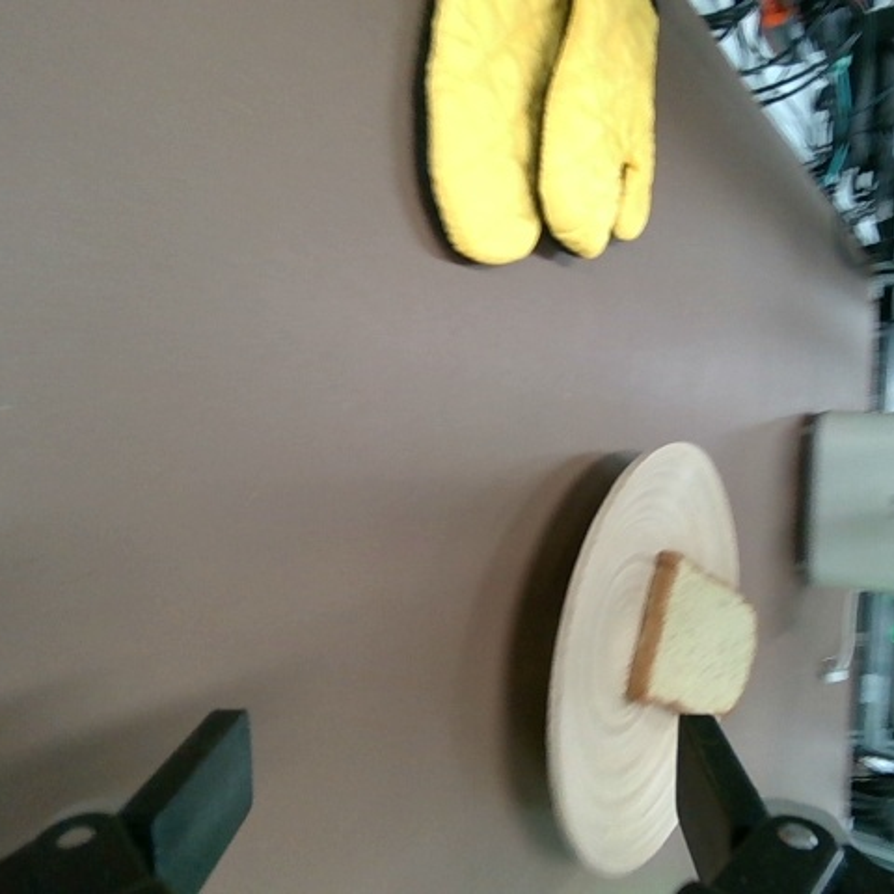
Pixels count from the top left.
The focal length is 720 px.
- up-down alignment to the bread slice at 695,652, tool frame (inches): down 4.7
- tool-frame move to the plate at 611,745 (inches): right 3.1 / down 6.5 / forward 12.5
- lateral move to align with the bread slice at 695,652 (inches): right 5.8
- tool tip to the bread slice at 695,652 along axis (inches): 14.6
